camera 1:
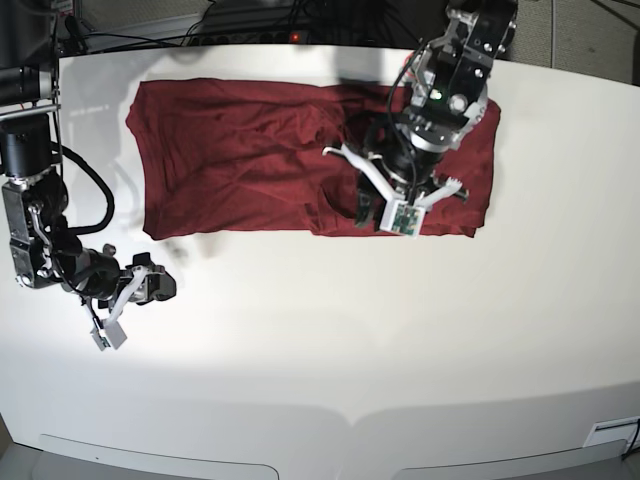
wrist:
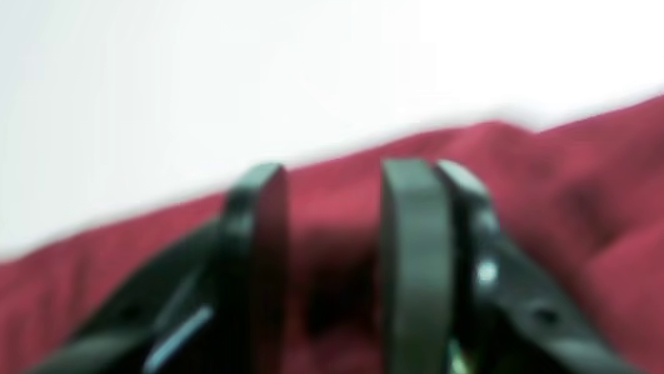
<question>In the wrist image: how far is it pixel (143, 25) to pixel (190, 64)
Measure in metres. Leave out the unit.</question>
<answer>0.019</answer>
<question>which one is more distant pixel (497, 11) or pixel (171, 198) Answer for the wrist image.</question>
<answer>pixel (497, 11)</answer>
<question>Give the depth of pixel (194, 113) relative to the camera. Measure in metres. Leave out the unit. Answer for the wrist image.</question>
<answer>0.187</answer>
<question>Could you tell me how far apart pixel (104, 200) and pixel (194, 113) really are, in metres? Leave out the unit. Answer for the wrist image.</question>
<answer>0.033</answer>
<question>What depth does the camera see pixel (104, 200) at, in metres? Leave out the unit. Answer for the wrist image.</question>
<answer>0.176</answer>
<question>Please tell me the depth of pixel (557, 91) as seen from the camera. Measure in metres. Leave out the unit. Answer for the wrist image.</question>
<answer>0.194</answer>
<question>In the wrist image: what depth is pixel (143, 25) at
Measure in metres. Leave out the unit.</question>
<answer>0.199</answer>
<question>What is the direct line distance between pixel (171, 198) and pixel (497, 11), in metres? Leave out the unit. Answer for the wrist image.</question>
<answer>0.108</answer>
